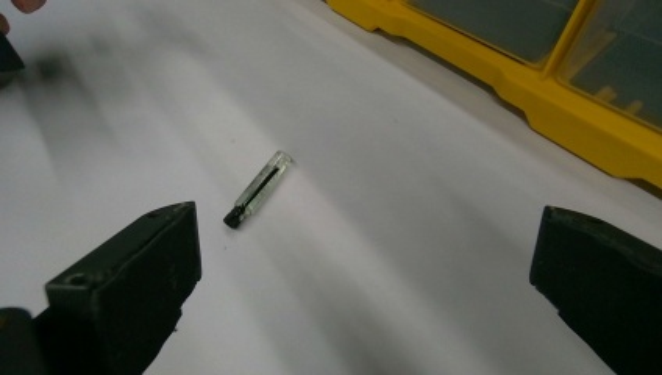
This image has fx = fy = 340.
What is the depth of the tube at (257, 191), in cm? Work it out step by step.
Actual span ≈ 5.4 cm
Opposite edges: (230, 227), (286, 154)
Span in pixels = √((286 - 230)² + (227 - 154)²) = 92 px
Distance from the camera = focal length × actual span / span in pixels = 340 × 5.4 / 92 = 20.0 cm
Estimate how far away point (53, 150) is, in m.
0.239
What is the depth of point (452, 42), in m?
0.215
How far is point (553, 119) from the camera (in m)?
0.184
